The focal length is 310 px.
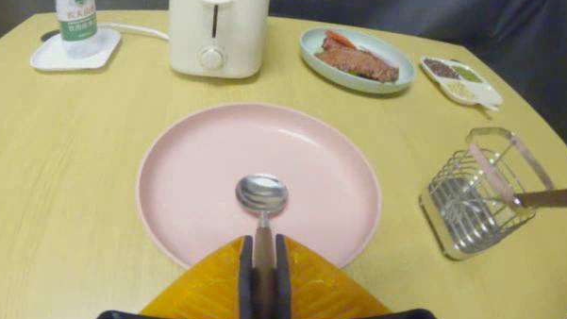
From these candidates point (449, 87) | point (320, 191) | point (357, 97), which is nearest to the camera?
point (320, 191)

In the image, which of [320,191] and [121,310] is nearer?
[121,310]

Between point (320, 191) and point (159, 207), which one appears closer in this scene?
point (159, 207)

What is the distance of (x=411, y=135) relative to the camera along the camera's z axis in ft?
1.263

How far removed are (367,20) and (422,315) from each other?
83.7cm

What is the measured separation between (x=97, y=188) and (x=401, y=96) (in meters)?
0.438

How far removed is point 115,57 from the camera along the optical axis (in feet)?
1.260

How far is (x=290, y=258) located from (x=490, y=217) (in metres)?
0.194

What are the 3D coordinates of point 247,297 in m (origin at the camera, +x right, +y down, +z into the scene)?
(-0.012, 0.056, 0.098)

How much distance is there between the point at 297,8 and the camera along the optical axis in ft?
2.299

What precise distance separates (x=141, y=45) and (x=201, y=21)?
0.172 metres

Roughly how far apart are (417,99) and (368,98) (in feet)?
0.322

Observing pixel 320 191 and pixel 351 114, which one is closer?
pixel 320 191

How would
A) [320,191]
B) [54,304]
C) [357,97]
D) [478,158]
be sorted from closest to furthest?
[54,304] < [478,158] < [320,191] < [357,97]

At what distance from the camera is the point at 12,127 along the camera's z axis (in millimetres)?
252

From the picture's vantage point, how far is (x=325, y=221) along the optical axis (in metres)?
0.259

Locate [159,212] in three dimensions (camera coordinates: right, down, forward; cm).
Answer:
(-9.6, 5.1, 22.8)

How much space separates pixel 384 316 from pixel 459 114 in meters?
0.478

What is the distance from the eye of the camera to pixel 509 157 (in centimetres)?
38.7

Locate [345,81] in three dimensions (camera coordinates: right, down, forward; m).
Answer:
(0.089, -0.124, 0.419)

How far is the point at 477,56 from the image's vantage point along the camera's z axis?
32.19 inches

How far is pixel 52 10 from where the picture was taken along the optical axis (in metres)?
0.551

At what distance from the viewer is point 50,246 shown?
18.6cm
